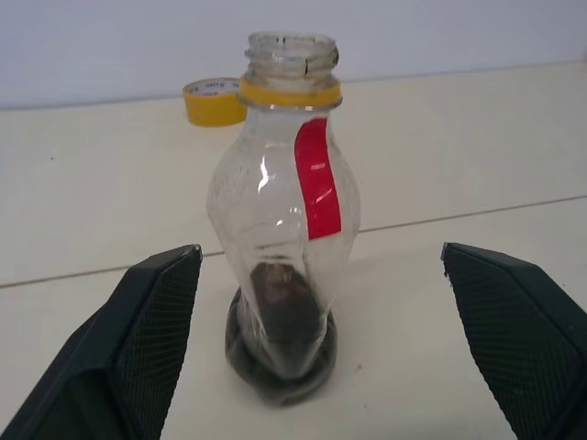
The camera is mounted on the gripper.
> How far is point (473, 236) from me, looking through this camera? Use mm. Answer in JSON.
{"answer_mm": 268}
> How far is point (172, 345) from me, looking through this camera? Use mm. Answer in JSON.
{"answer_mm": 79}
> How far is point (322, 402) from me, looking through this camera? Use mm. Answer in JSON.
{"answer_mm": 166}
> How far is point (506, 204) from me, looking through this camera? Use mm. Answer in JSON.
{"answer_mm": 300}
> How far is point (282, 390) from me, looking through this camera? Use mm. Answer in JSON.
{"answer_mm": 160}
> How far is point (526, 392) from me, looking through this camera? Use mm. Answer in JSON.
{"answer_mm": 69}
